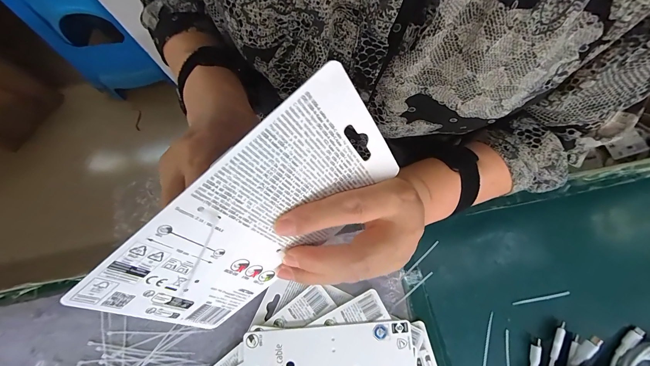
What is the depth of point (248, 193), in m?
0.165
